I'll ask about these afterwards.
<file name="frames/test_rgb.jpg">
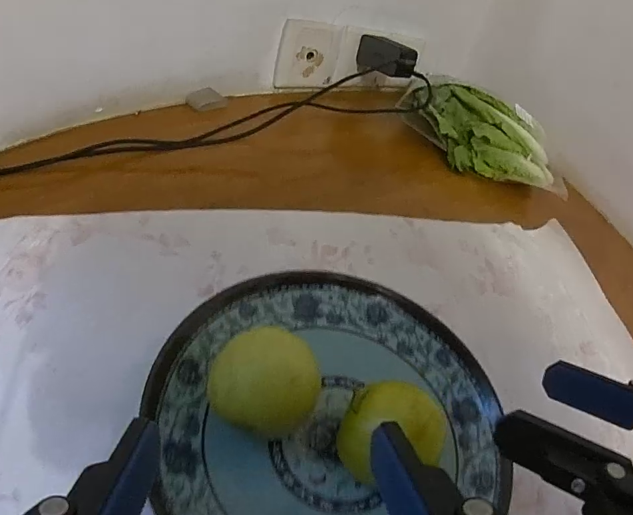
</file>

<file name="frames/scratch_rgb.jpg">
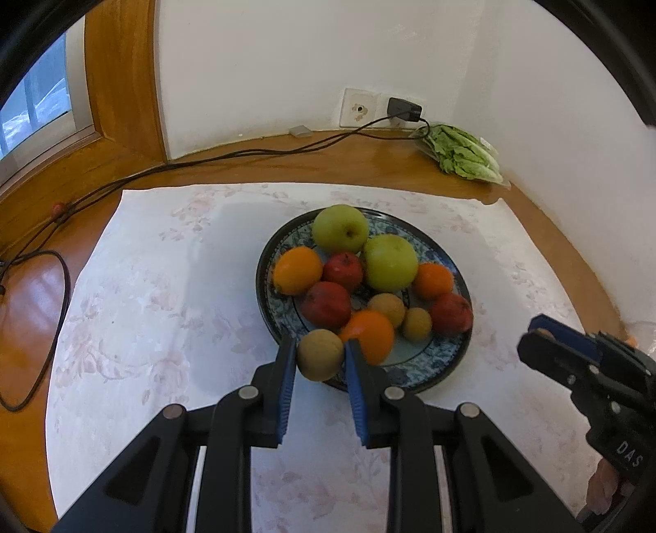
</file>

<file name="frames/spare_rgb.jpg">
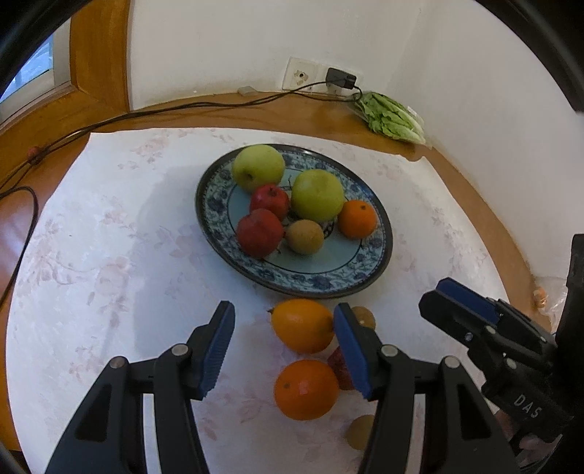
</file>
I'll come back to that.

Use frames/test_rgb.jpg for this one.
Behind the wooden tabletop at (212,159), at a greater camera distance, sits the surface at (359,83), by 21 cm.
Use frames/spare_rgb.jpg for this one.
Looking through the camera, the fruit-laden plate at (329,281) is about 16 cm away.
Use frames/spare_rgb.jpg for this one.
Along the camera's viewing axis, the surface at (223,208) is 18 cm out.
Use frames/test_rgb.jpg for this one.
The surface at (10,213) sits 23 cm from the camera.
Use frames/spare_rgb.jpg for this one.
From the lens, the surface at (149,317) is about 12 cm away.
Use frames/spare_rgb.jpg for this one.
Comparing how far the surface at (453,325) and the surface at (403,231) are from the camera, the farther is the surface at (403,231).
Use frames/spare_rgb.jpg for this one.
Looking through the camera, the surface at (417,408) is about 12 cm away.
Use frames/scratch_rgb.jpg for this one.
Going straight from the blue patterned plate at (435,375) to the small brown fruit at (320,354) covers 9 cm.
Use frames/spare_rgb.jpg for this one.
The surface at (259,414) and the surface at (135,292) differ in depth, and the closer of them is the surface at (259,414).
